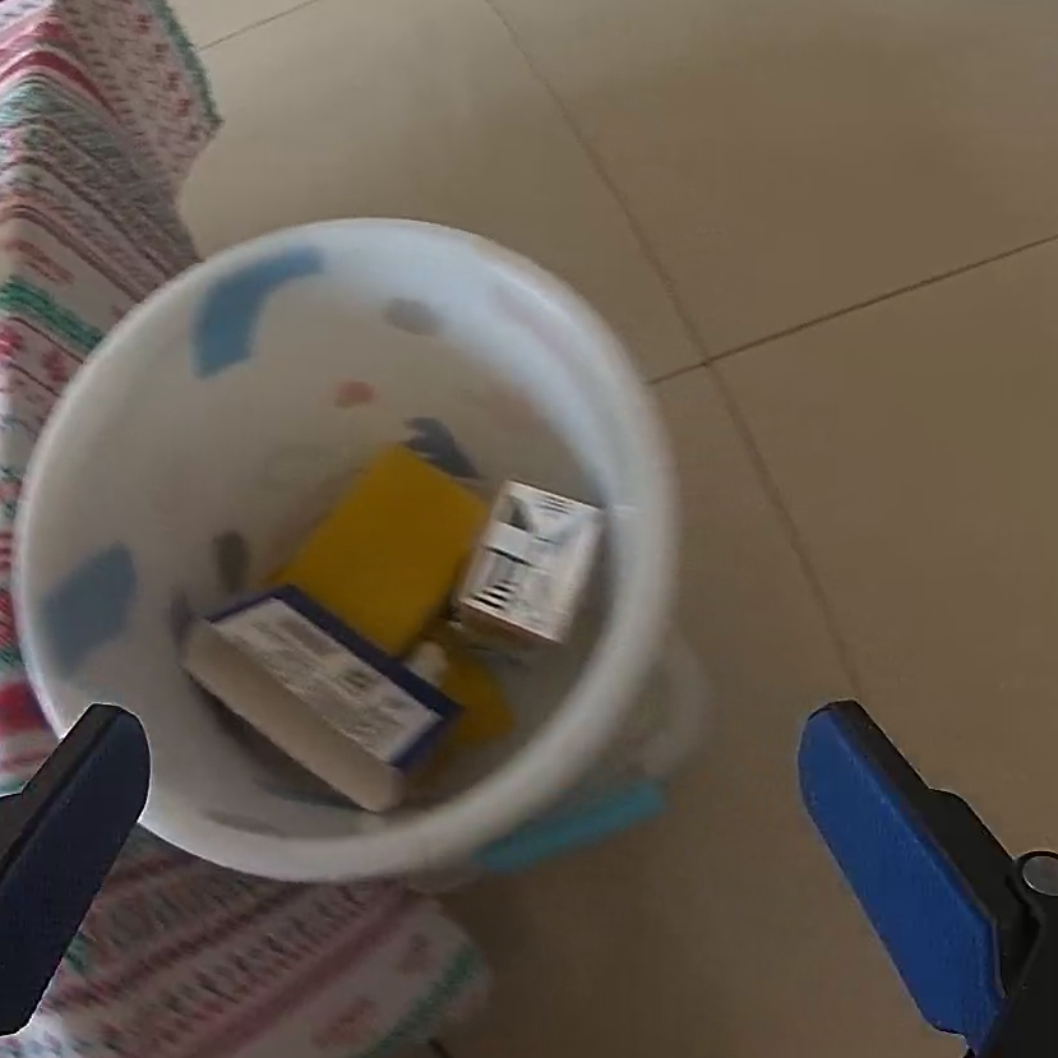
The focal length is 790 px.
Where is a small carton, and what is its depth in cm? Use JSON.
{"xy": [531, 559], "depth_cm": 25.1}
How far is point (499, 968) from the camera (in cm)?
42.3
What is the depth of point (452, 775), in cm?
32.9
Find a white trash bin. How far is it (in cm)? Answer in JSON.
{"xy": [232, 403], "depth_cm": 28.0}
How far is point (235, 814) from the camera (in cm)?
18.5
